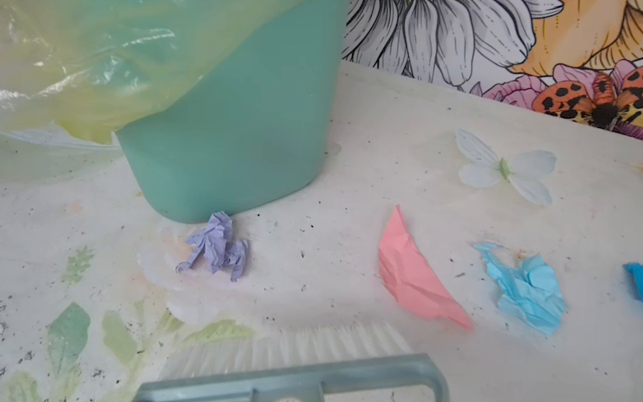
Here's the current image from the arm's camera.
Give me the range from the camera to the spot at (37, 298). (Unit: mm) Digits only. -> 293
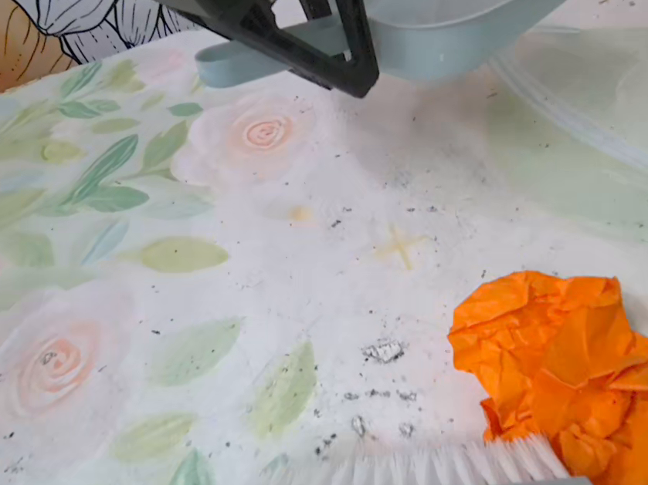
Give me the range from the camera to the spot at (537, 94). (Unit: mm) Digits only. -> 320
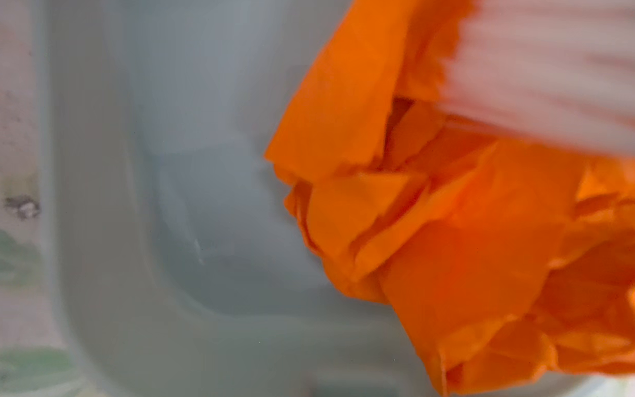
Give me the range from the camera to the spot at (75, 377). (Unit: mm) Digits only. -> 103
